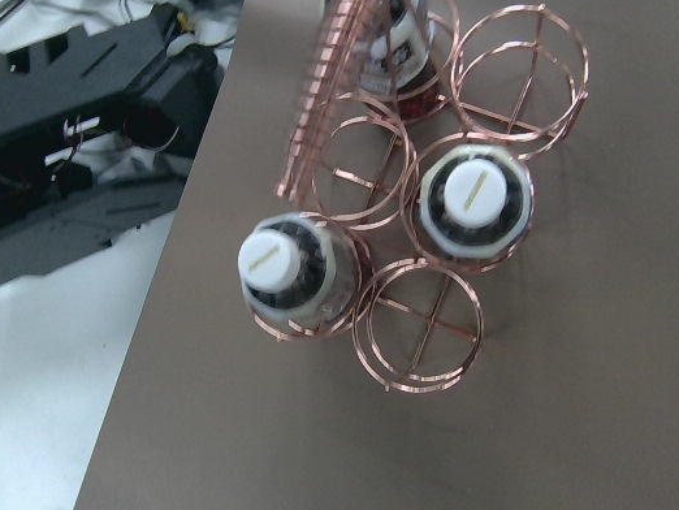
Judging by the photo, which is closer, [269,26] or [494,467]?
[494,467]

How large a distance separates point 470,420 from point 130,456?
0.32m

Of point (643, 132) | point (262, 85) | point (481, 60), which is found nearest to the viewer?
point (643, 132)

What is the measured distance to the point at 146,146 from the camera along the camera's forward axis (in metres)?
0.64

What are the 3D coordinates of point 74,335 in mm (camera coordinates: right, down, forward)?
(-307, 93, 701)

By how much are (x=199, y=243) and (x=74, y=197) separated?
0.12 meters

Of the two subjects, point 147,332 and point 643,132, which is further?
point 147,332

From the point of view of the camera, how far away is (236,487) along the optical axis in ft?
1.77

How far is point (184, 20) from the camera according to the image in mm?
668

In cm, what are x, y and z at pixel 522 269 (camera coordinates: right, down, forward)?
(14.9, 1.2, 49.3)

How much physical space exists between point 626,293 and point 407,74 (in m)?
0.24

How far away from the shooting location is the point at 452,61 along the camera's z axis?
1.681ft

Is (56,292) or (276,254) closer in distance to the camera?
(276,254)

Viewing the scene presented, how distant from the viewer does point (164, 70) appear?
1.844ft

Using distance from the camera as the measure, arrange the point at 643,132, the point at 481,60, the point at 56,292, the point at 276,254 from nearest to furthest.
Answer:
the point at 276,254 < the point at 643,132 < the point at 481,60 < the point at 56,292

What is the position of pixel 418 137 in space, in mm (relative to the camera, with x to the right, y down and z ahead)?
(67, -101, 520)

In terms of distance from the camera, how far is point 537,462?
48.1 cm

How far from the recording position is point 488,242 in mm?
322

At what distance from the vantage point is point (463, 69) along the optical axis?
0.52m

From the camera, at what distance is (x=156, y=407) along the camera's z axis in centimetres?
56.1

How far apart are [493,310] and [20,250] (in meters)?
0.46

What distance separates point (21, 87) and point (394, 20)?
1.270 ft

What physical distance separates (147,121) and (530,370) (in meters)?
0.43
